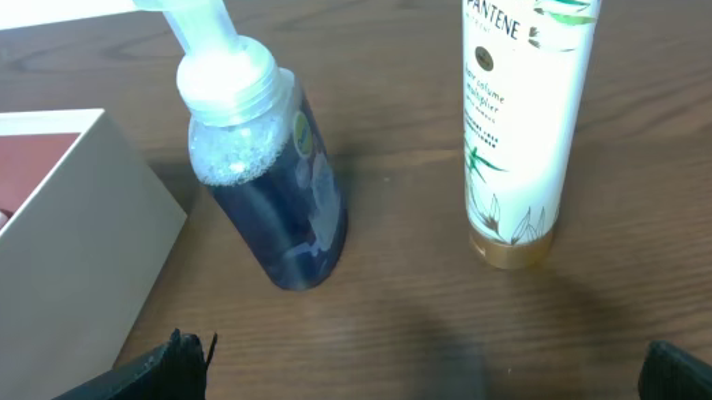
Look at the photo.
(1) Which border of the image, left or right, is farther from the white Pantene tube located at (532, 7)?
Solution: Left.
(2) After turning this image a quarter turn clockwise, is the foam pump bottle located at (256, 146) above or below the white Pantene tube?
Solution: Above.
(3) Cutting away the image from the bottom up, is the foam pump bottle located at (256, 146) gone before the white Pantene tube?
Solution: Yes.
